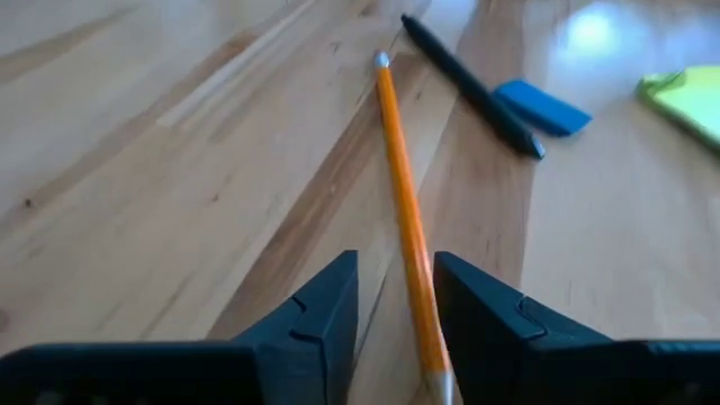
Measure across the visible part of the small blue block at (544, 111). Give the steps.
Real size ≈ 4.6 cm
Edges: (496, 87), (579, 130)
Size in the image = sqrt((579 - 496)^2 + (130 - 87)^2) = 93 px
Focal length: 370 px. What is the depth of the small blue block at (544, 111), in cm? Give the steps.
Depth = focal length * real size / size in the image = 370 * 4.6 / 93 = 18.3 cm
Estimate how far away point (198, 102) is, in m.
0.19
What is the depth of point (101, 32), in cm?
23.3
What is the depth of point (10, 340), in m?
0.11
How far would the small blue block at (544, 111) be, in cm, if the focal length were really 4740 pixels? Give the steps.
Depth = focal length * real size / size in the image = 4740 * 4.6 / 93 = 234.5 cm
